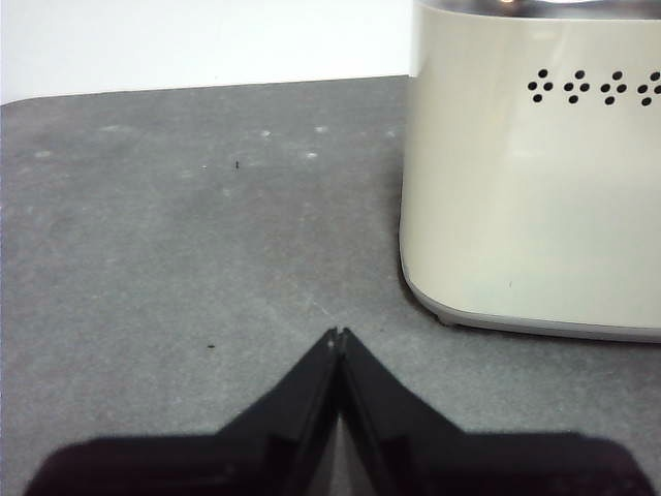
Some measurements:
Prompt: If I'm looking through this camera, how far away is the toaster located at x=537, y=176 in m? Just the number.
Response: 0.203

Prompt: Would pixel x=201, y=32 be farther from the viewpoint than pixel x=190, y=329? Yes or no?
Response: Yes

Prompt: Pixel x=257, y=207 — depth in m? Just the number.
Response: 0.409

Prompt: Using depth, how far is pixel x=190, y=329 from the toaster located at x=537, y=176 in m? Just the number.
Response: 0.213

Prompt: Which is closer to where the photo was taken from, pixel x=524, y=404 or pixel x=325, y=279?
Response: pixel x=524, y=404

